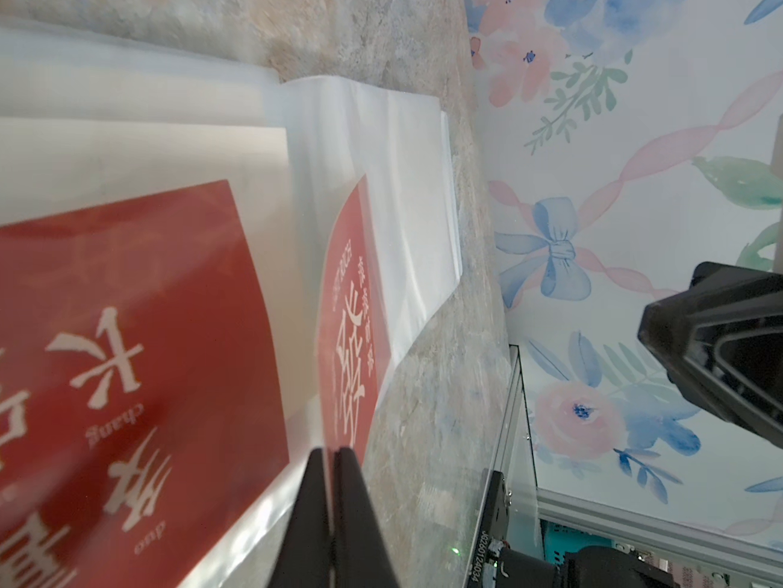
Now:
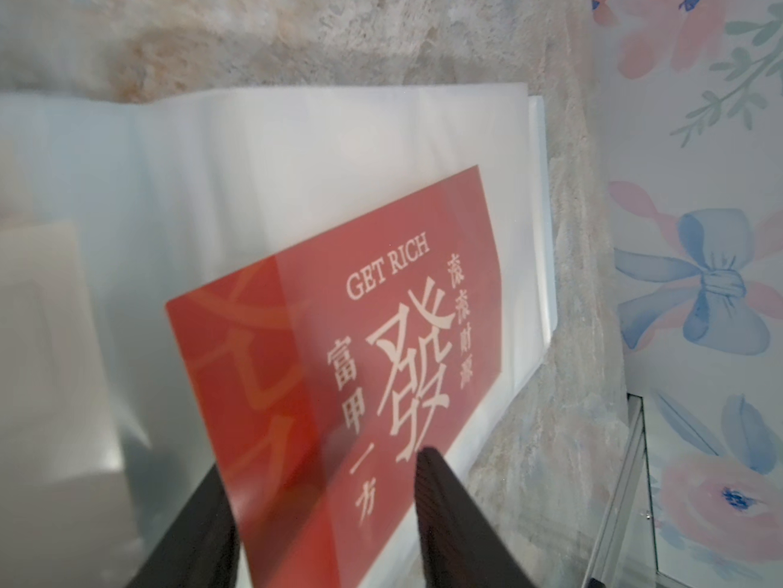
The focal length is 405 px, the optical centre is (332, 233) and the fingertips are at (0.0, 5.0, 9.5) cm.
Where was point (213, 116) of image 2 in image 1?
[319, 89]
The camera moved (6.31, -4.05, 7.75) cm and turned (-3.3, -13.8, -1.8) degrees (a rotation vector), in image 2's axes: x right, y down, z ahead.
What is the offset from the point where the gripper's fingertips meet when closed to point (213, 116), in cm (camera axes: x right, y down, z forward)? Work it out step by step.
Same point in image 1: (319, 89)
Lens distortion: small
Without the rotation = (319, 89) rotated by (3.3, 13.8, 1.8) degrees = (424, 60)
Parallax in x = 424 − 213 = 211 px
Pixels from centre = 424 − 332 = 92 px
Depth = (focal length × move right − pixels from centre × move ahead) ÷ parallax = (405 × 6.31 − 92 × 7.75) ÷ 211 = (2555.55 − 713) ÷ 211 = 1842.55 ÷ 211 = 8.7 cm
Right of the camera = (x − centre x) × depth ÷ focal length = (213 − 332) × 8.7 ÷ 405 = -2.6 cm
Down from the camera = (y − centre y) × depth ÷ focal length = (116 − 233) × 8.7 ÷ 405 = -2.5 cm
From the fingertips = (right, down, depth) − fingertips = (-2.6, -2.5, 8.7) − (0.0, 5.0, 9.5) = (-2.6, -7.5, -0.8) cm
Between the fingers? no
